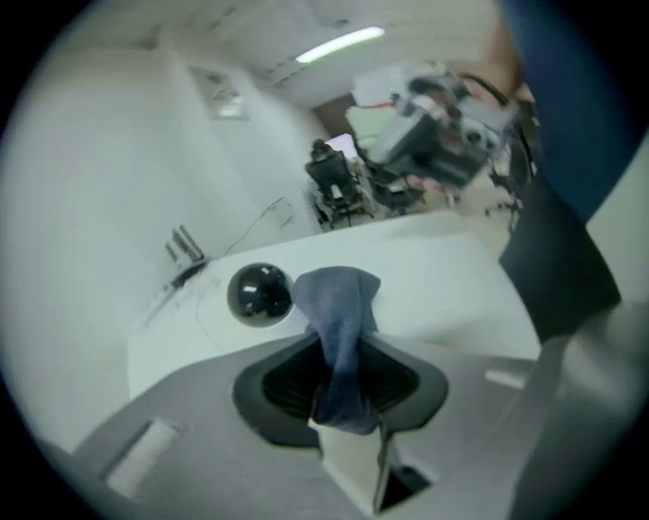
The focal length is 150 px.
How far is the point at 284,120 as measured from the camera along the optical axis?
1.564 meters

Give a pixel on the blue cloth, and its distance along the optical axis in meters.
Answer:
[341,305], 0.105 meters

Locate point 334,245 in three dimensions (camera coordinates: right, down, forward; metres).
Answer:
(0.009, -0.027, 0.331)

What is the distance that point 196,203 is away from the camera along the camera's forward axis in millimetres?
733

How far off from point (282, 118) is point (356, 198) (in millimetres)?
1457

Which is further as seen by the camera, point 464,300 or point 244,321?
point 464,300

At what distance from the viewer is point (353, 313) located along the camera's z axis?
10.3cm

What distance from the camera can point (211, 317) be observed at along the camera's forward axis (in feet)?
0.883

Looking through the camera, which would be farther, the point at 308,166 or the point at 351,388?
the point at 308,166

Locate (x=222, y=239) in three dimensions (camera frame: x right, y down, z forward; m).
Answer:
(-0.699, -0.120, 0.871)

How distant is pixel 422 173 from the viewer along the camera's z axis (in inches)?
5.85

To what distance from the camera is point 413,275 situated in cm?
19.0

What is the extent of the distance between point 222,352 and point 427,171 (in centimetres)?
37.4

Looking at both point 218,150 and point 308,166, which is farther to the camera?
point 308,166

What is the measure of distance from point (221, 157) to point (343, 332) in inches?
48.03

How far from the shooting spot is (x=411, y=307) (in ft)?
0.522

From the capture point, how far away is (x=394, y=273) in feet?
0.678

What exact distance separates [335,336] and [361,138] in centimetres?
122.7
